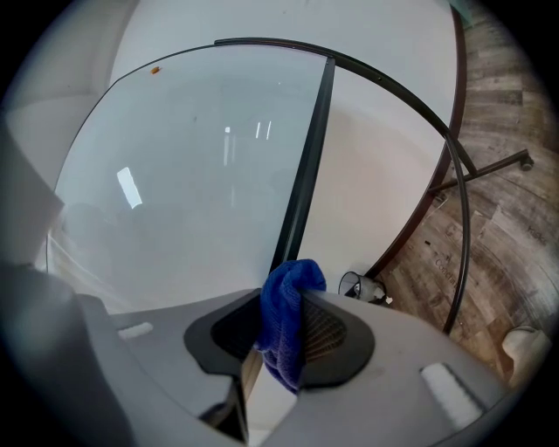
Input: Given 30 centimetres, is the point at column 182, row 168 nearer the camera than that? True or false?
Output: True
Input: Depth estimate for the point at column 347, row 266, please.
Output: 79.4 centimetres
Input: For this image, determine the depth of the point at column 174, row 189.
Output: 12.5 centimetres
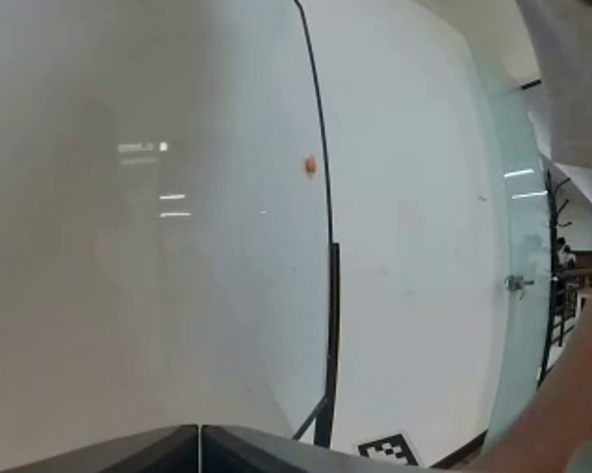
Input: Given 20 centimetres, is the point at column 99, row 379 nearer the camera than that? True or false?
Output: True
Input: Depth estimate for the point at column 156, row 366, please.
Output: 16.5 centimetres
Input: For this image, determine the depth of the point at column 448, row 457.
Output: 126.3 centimetres
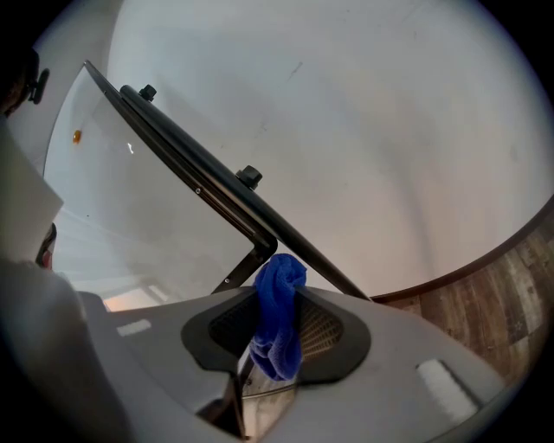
Input: Given 20 centimetres, is the point at column 284, row 137 nearer the camera than that? True or false?
Output: False
Input: Depth estimate for the point at column 352, row 121, please.
Output: 24.2 centimetres
Input: For this image, determine the depth of the point at column 182, row 251.
Output: 14.0 centimetres
